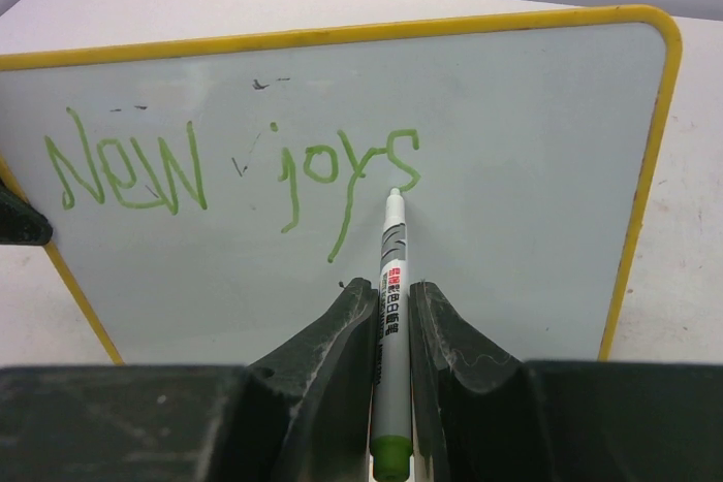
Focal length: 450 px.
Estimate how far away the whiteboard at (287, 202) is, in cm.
21.8
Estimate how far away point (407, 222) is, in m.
0.221
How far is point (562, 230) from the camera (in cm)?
22.1
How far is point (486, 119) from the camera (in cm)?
19.3
